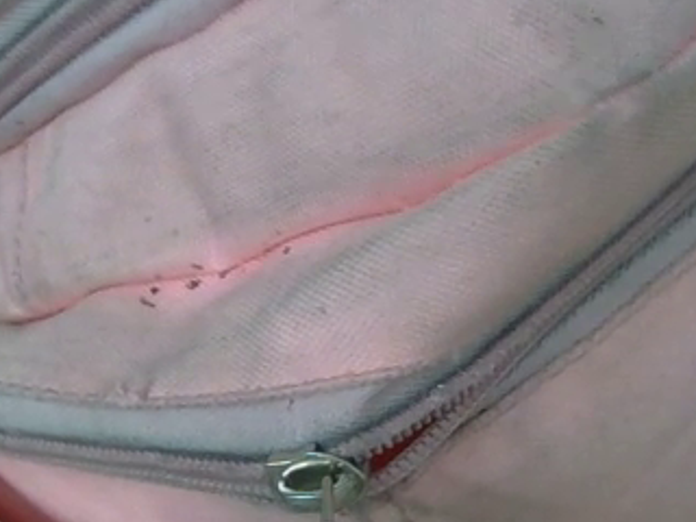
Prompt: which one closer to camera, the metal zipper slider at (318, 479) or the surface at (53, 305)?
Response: metal zipper slider at (318, 479)

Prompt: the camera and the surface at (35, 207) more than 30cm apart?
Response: No.

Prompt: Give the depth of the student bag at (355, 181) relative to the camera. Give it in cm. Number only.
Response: 11.0

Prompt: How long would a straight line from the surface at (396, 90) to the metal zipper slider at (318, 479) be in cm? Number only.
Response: 5.0

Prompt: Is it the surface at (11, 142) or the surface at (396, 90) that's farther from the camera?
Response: surface at (11, 142)

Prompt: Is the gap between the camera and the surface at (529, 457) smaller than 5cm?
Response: No.

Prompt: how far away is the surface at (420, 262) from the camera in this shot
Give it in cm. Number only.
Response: 10.3

